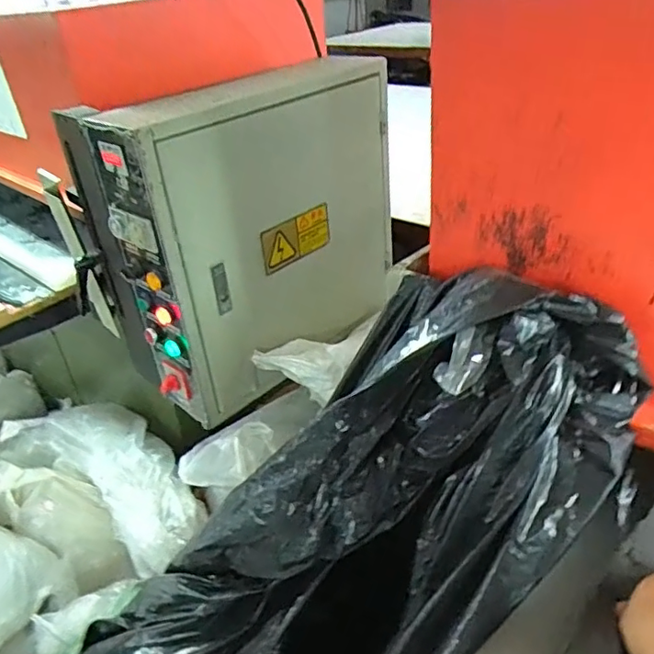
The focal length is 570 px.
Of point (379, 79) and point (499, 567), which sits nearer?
point (499, 567)

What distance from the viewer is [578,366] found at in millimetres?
485

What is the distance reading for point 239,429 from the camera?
1.15 m

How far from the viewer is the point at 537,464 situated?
45.9 cm

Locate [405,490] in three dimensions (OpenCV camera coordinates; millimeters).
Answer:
(74, 154, 536)

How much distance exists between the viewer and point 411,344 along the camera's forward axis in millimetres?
497

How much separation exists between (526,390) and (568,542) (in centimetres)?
12.0

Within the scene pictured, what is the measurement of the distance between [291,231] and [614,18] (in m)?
0.61

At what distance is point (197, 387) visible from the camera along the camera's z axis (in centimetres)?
95.5

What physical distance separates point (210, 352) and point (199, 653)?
44.0 centimetres

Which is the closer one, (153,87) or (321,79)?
(321,79)

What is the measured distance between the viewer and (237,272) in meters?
0.90

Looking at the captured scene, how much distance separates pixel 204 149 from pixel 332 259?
0.35 metres

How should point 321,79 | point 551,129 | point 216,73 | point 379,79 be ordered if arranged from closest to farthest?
1. point 551,129
2. point 321,79
3. point 379,79
4. point 216,73

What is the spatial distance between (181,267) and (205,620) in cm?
46.5

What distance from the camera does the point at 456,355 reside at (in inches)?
18.21

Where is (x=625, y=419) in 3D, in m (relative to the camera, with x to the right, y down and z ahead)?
(0.243, 0.075, 0.466)

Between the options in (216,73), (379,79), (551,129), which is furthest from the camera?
(216,73)

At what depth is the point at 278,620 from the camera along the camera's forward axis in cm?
60.1

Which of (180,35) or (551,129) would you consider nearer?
(551,129)

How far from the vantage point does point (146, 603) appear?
672 millimetres

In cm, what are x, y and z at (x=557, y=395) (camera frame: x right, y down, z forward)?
(18.8, 5.6, 46.7)

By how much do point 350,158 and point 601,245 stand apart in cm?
60.5
